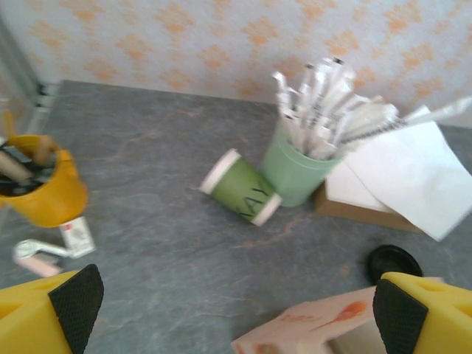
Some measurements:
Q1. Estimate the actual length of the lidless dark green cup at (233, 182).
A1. 11.5 centimetres

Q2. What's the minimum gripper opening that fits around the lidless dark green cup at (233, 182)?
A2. 7.2 centimetres

